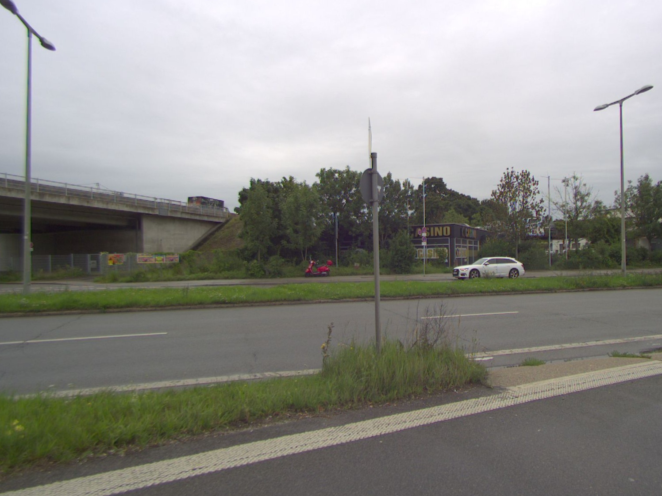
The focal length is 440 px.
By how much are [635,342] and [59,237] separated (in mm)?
63054

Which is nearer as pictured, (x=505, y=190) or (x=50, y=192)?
(x=505, y=190)

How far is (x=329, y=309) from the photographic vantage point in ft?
38.8

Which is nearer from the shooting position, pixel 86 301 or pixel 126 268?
pixel 86 301

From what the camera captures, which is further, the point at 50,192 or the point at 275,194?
the point at 50,192

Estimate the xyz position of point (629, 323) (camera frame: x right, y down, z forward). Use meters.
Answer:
(6.52, 1.59, 8.95)

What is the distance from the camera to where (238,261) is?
34.2 metres

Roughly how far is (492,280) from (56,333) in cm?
1401

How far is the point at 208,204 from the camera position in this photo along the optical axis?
6422 centimetres

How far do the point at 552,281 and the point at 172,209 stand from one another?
4458cm

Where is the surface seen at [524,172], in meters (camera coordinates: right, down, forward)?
(16.92, -6.41, 36.91)

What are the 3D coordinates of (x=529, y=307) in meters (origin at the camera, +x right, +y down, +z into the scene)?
(5.51, 1.57, 11.58)

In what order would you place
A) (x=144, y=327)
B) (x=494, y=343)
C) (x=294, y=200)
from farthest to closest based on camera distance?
(x=294, y=200), (x=144, y=327), (x=494, y=343)

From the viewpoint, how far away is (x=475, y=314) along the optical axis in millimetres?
10700

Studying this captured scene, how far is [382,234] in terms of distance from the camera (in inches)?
1609

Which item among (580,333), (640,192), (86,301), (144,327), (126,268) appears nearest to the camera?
(580,333)

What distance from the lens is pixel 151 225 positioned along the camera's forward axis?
167 feet

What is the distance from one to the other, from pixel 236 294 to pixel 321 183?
91.8ft

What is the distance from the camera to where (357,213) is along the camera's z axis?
4311 centimetres

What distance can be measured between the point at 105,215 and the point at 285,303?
4245 centimetres

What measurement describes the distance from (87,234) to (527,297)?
53689 mm

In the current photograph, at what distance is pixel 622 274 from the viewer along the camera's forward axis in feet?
58.9

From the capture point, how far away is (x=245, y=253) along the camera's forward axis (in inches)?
1496
